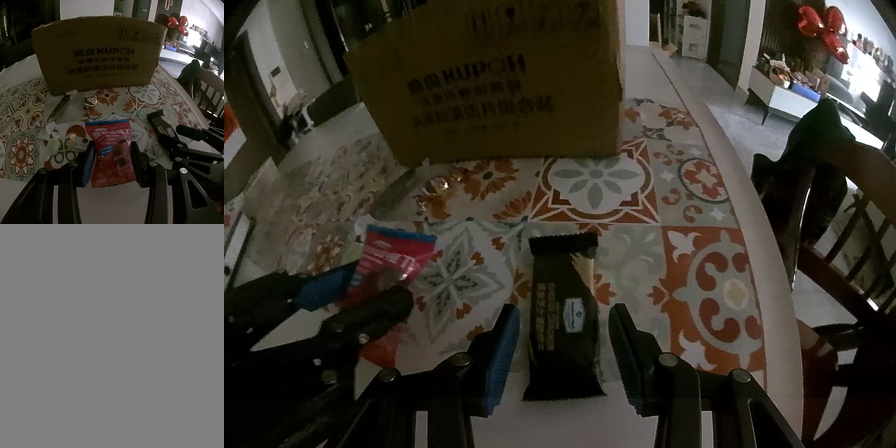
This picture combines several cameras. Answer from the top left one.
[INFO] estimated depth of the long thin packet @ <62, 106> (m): 0.174
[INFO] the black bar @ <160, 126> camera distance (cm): 16.9
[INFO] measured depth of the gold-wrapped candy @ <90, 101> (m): 0.183
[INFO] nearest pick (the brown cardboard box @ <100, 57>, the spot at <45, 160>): spot at <45, 160>
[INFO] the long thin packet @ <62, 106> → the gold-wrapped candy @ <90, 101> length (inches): 2.0
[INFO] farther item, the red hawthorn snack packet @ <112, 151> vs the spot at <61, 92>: spot at <61, 92>
